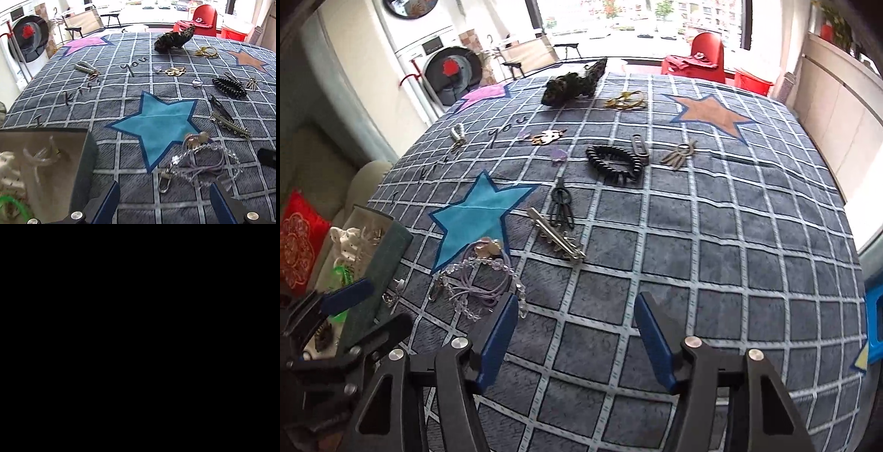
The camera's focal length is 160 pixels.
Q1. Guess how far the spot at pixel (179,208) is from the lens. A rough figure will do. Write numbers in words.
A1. thirteen centimetres

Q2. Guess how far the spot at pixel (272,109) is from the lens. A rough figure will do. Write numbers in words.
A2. twenty-two centimetres

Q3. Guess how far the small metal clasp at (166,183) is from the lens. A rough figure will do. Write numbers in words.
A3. sixteen centimetres

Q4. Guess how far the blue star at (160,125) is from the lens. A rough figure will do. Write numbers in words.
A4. twenty-one centimetres

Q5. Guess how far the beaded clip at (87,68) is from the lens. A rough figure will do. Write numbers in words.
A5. thirty-three centimetres

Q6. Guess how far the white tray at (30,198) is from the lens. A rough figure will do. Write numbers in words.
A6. fifteen centimetres

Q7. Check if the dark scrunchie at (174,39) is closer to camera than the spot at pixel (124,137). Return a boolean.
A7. false

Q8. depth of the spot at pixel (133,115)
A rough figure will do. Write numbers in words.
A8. twenty-three centimetres

